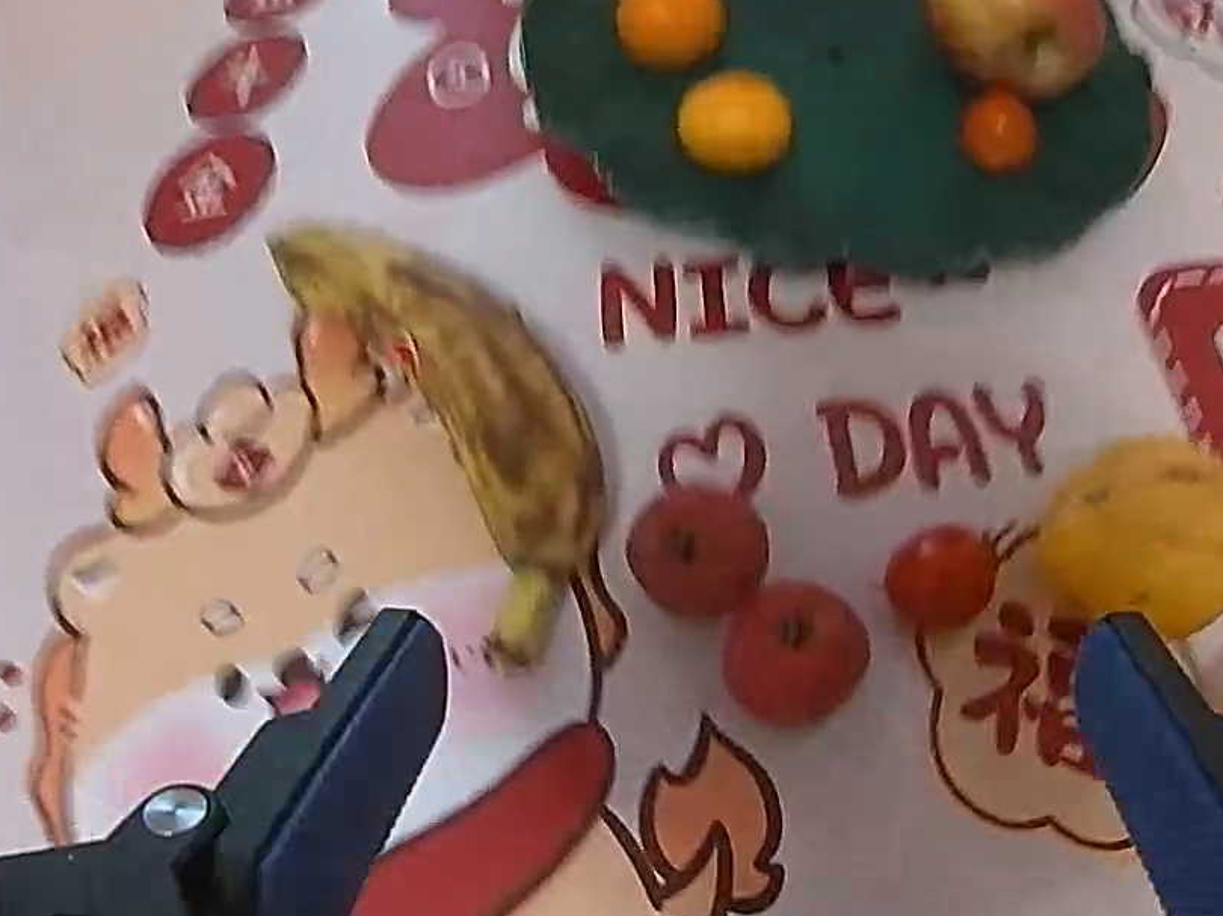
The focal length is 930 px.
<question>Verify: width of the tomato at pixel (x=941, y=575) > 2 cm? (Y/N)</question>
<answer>Y</answer>
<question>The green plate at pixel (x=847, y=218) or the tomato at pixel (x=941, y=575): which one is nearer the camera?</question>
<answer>tomato</answer>
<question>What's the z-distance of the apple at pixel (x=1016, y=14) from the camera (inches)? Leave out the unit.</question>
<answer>11.8</answer>
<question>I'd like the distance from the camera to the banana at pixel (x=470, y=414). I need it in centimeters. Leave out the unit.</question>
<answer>22.6</answer>
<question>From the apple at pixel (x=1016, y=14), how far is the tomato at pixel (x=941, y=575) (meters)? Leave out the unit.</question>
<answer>0.198</answer>
